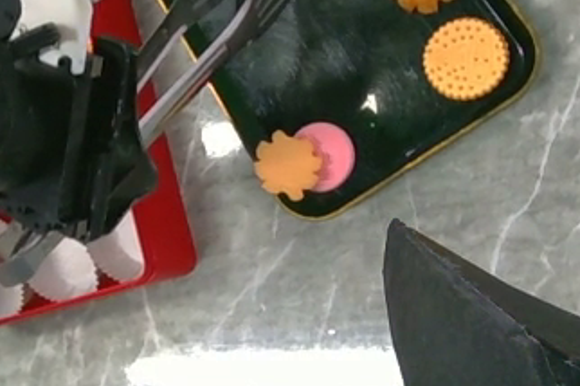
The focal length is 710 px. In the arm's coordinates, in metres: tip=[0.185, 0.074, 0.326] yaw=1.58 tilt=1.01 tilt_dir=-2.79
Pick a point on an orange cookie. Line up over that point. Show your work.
Orange cookie: at (465, 55)
Going straight down, the gripper lands at: (447, 208)
Offset right in the picture ≈ 0.014 m
Offset up in the picture ≈ 0.090 m
Picture right, in the arm's axes = (cos(yaw), sin(yaw)) = (cos(1.58), sin(1.58)) = (-0.009, 1.000)
Picture up, in the arm's axes = (-sin(yaw), cos(yaw)) = (-1.000, -0.009)
Move = offset right * picture right + offset up * picture up = 0.014 * (-0.009, 1.000) + 0.090 * (-1.000, -0.009) = (-0.090, 0.013) m
Goal = tip + move = (0.185, 0.074) + (-0.090, 0.013) = (0.095, 0.087) m
Distance to move = sqrt((-0.090)^2 + 0.013^2) = 0.091 m
Lined up before the move (within 0.02 m)? 0.091 >= 0.02, so no
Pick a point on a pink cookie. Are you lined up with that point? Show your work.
Pink cookie: at (334, 145)
Going straight down, the gripper lands at: (447, 208)
Offset right in the picture ≈ -0.068 m
Offset up in the picture ≈ 0.040 m
Picture right, in the arm's axes = (cos(yaw), sin(yaw)) = (cos(1.58), sin(1.58)) = (-0.009, 1.000)
Picture up, in the arm's axes = (-sin(yaw), cos(yaw)) = (-1.000, -0.009)
Move = offset right * picture right + offset up * picture up = -0.068 * (-0.009, 1.000) + 0.040 * (-1.000, -0.009) = (-0.039, -0.068) m
Goal = tip + move = (0.185, 0.074) + (-0.039, -0.068) = (0.146, 0.006) m
Distance to move = sqrt((-0.039)^2 + (-0.068)^2) = 0.078 m
Lined up (within 0.02 m)? 0.078 >= 0.02, so no
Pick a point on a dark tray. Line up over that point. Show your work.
Dark tray: at (337, 60)
Going straight down, the gripper lands at: (447, 208)
Offset right in the picture ≈ -0.067 m
Offset up in the picture ≈ 0.096 m
Picture right, in the arm's axes = (cos(yaw), sin(yaw)) = (cos(1.58), sin(1.58)) = (-0.009, 1.000)
Picture up, in the arm's axes = (-sin(yaw), cos(yaw)) = (-1.000, -0.009)
Move = offset right * picture right + offset up * picture up = -0.067 * (-0.009, 1.000) + 0.096 * (-1.000, -0.009) = (-0.095, -0.068) m
Goal = tip + move = (0.185, 0.074) + (-0.095, -0.068) = (0.090, 0.006) m
Distance to move = sqrt((-0.095)^2 + (-0.068)^2) = 0.117 m
Lined up before the move (within 0.02 m)? 0.117 >= 0.02, so no
